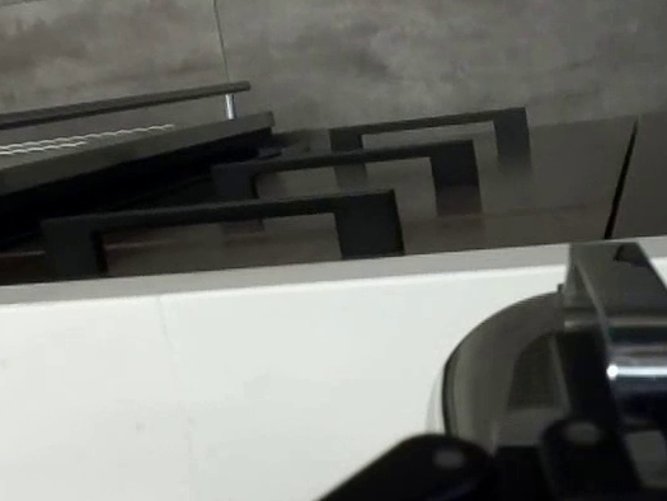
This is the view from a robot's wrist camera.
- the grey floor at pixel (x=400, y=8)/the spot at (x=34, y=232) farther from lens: grey floor at pixel (x=400, y=8)
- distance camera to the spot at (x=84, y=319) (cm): 44.8
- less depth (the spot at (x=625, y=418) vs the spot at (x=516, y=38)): spot at (x=625, y=418)
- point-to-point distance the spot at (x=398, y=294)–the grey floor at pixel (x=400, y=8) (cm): 90.8
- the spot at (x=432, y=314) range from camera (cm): 38.9
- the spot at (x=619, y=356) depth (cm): 14.2
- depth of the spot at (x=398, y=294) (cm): 39.2
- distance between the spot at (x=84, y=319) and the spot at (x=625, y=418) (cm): 34.7
